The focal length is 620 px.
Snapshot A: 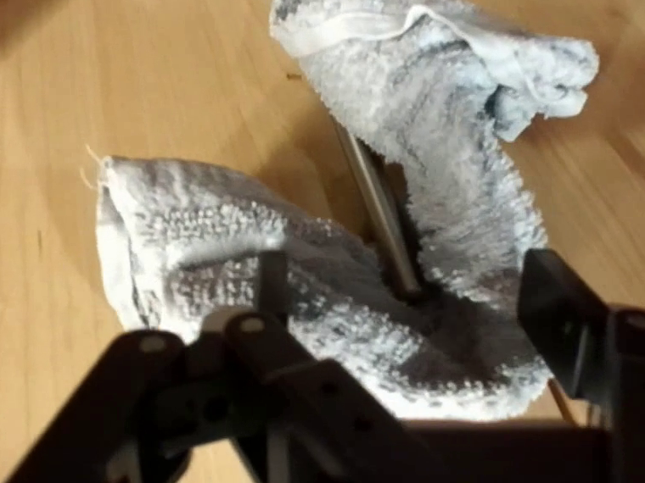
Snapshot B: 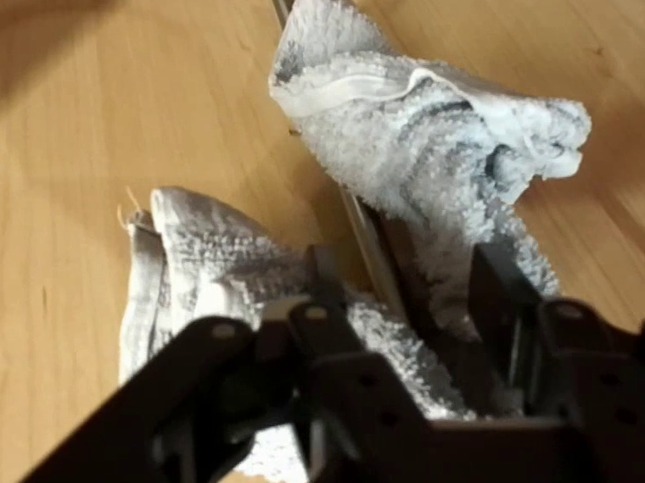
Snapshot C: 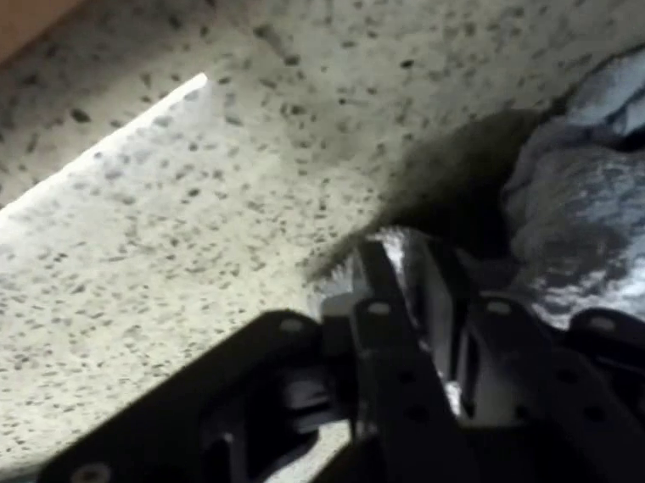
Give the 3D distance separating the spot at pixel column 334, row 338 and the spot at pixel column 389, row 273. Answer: 29 mm.
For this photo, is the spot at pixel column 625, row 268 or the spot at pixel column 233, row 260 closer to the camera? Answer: The spot at pixel column 625, row 268.
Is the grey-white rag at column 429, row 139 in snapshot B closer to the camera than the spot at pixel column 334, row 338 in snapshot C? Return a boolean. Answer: False
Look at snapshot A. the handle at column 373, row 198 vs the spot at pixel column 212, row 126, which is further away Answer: The spot at pixel column 212, row 126.
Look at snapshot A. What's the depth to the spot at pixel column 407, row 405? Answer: 158 mm.
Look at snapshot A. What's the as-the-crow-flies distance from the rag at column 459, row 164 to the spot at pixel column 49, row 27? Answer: 213 mm.
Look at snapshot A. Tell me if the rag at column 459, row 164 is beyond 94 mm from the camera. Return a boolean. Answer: True
